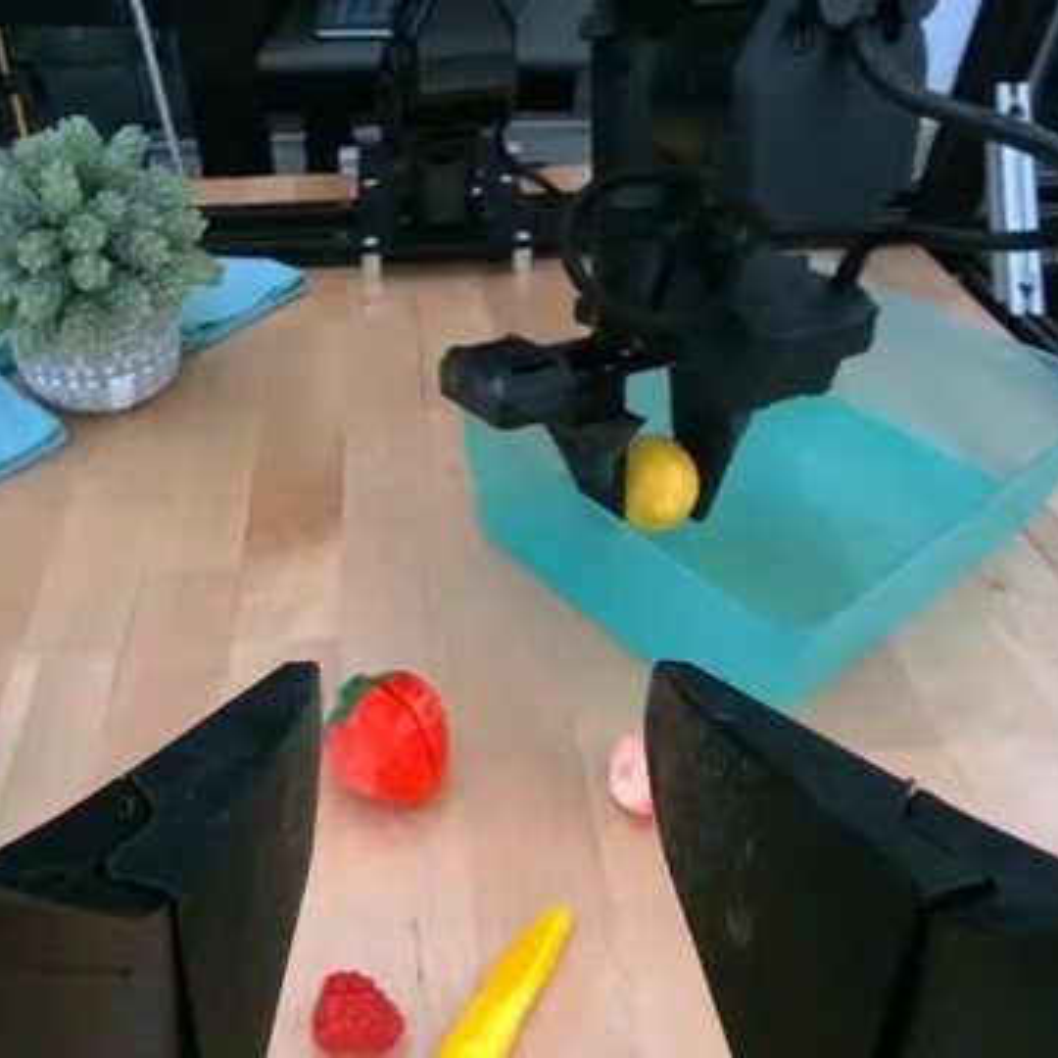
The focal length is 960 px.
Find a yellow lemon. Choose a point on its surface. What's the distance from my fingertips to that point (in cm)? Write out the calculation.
Where the fingertips would meet: pixel (491, 705), depth ≈ 11.0 cm
Yellow lemon: pixel (659, 483), depth ≈ 41.0 cm
Forward = object depth - fingertip depth = 41.0 - 11.0 = 30.0 cm
Right of the fingertips ≈ 10.0 cm
Down from the fingertips ≈ -4.3 cm
Distance = √(forward² + right² + down²) = √(30.0² + 10.0² + (-4.3)²) = 31.9 cm
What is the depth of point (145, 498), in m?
0.491
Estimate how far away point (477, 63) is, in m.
0.594
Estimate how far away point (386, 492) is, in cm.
49.2
